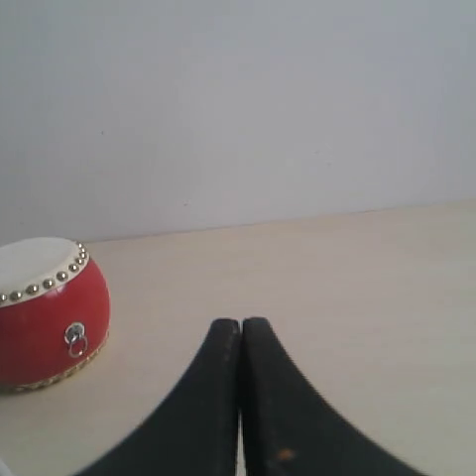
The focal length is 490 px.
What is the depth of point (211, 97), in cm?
64.6
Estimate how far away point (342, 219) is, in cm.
67.5
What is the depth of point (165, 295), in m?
0.548
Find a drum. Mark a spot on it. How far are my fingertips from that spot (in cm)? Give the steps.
Where the fingertips would meet: pixel (243, 355), depth ≈ 12.0 cm
Drum: pixel (30, 317), depth ≈ 41.2 cm
Ahead = object depth - fingertip depth = 41.2 - 12.0 = 29.2 cm
Right of the fingertips ≈ -17.5 cm
Down from the fingertips ≈ 4.9 cm
Total distance = sqrt(ahead^2 + right^2 + down^2) = sqrt(29.2^2 + (-17.5)^2 + 4.9^2) = 34.4 cm
